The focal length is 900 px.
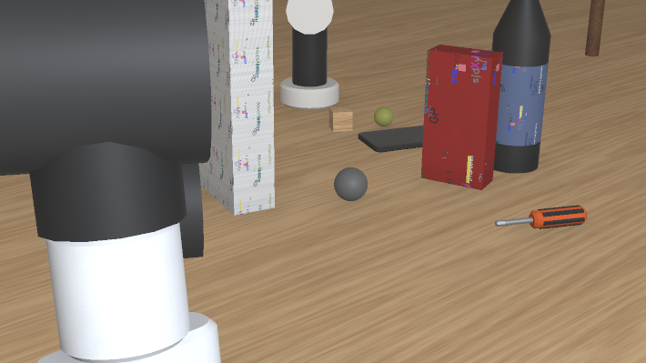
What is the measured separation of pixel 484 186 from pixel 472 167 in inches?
1.20

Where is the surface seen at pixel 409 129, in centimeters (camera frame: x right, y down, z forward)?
(13.4, -8.0, 139.1)

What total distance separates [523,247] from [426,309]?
19.0cm

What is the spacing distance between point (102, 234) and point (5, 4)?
0.10 m

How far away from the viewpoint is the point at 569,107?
1.54 metres

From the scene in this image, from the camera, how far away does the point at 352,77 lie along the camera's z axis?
5.629ft

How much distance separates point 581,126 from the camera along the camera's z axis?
1443 mm

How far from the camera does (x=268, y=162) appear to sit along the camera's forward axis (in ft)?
3.58

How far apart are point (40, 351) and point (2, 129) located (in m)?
0.49

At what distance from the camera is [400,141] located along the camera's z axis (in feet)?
4.39

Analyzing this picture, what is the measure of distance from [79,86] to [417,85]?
4.417 ft

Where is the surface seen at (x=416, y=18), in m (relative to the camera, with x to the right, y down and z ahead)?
(0.236, -0.412, 2.270)

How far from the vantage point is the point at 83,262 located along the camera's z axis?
0.39 metres

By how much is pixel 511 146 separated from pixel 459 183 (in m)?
0.10

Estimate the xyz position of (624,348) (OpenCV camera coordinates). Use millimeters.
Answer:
(273, 152, 820)

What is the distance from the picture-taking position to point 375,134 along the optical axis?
136.9 centimetres

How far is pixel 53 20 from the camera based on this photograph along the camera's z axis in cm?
35.8

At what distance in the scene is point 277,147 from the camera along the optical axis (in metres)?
1.33
